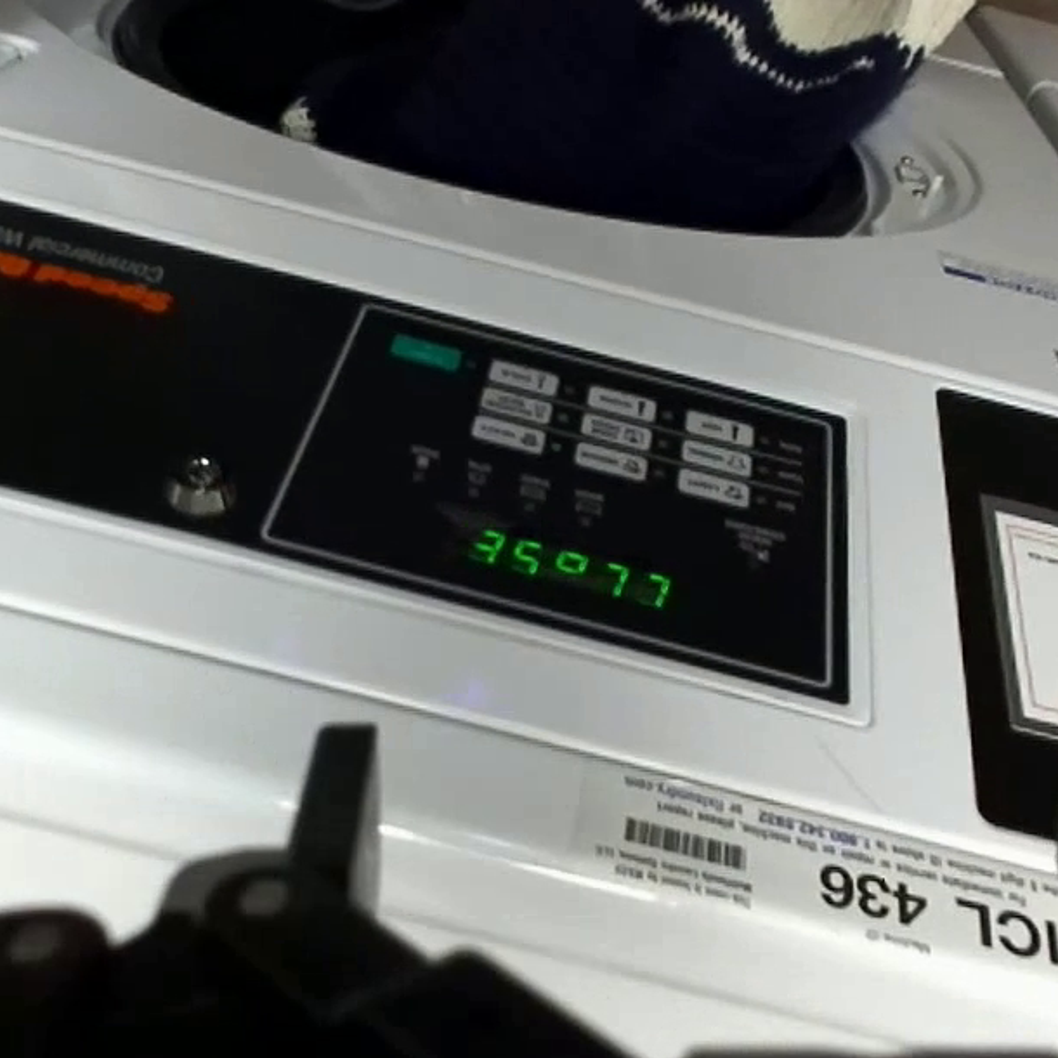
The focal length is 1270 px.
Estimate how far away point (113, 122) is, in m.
0.524
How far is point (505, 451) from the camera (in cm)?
40.8
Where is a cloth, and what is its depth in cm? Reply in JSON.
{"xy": [649, 110], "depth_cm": 79.7}
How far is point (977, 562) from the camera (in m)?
0.413
